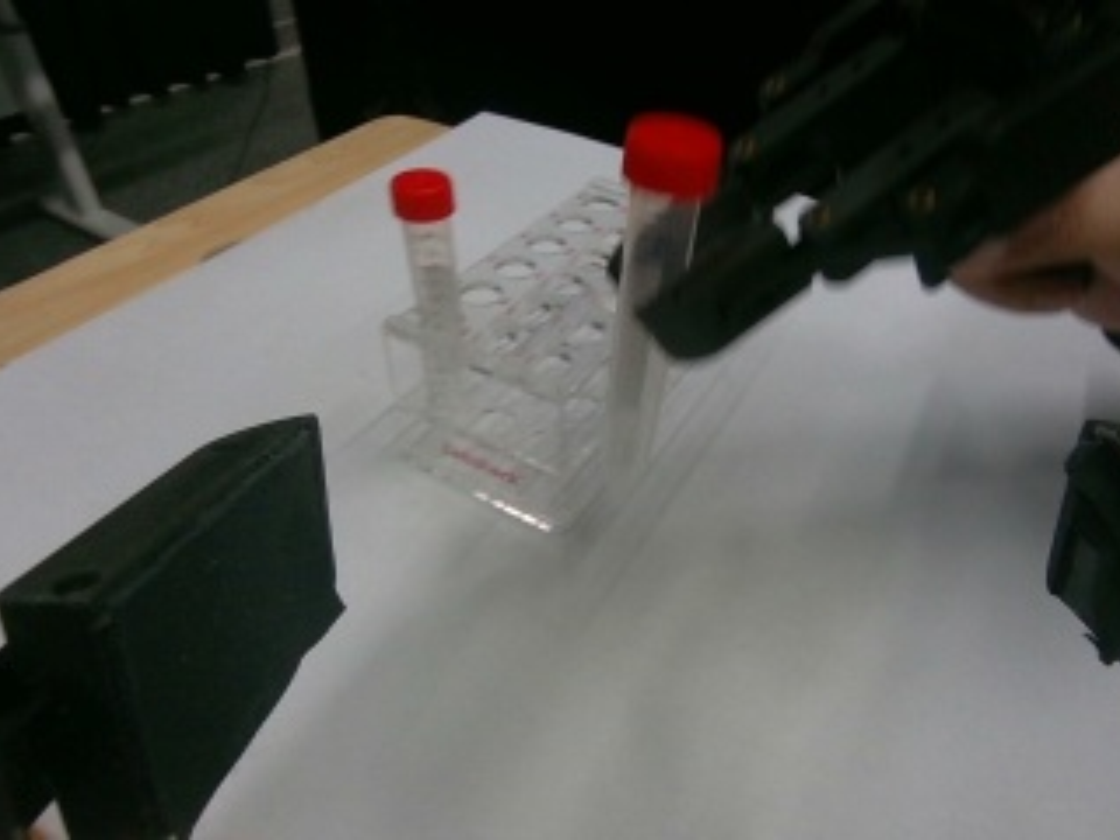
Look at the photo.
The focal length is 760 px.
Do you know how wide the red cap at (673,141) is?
0.8 in.

